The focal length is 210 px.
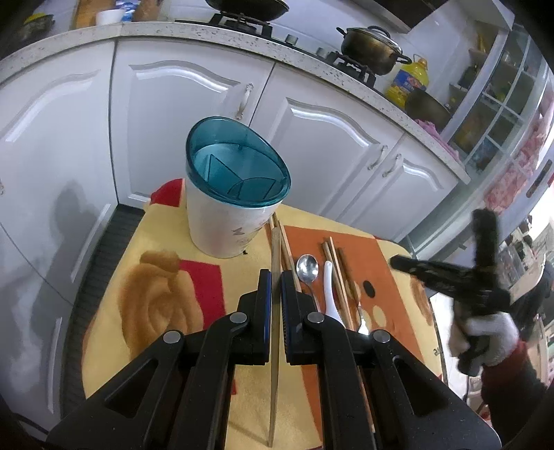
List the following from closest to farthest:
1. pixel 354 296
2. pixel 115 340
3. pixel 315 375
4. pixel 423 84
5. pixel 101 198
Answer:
1. pixel 115 340
2. pixel 315 375
3. pixel 354 296
4. pixel 101 198
5. pixel 423 84

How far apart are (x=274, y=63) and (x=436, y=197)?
84.5cm

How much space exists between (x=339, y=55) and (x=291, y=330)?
87.8 centimetres

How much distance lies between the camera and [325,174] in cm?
66.9

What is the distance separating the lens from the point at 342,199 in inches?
29.78

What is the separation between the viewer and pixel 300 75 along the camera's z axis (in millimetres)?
427

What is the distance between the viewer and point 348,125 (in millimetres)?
534

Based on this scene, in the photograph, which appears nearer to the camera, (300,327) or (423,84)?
(300,327)

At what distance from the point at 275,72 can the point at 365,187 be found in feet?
1.625

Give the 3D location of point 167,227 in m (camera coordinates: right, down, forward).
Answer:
(-0.149, 0.001, 0.271)

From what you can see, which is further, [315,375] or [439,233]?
[439,233]

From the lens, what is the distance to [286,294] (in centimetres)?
9.6

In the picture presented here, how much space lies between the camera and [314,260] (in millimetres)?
309

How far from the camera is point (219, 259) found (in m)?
0.274

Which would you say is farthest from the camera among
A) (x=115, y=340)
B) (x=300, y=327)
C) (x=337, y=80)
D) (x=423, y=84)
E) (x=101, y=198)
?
(x=423, y=84)

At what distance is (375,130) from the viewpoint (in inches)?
21.23

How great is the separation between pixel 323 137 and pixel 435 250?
92.9 cm

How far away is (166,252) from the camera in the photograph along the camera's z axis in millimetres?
249

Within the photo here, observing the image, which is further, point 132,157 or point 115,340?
point 132,157

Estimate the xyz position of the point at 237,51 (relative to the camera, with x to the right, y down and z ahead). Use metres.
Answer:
(-0.086, -0.413, 0.370)

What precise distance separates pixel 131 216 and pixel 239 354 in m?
0.910

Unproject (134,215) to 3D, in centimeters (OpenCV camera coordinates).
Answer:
(-58.7, -4.8, 76.2)

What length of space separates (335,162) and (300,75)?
299mm
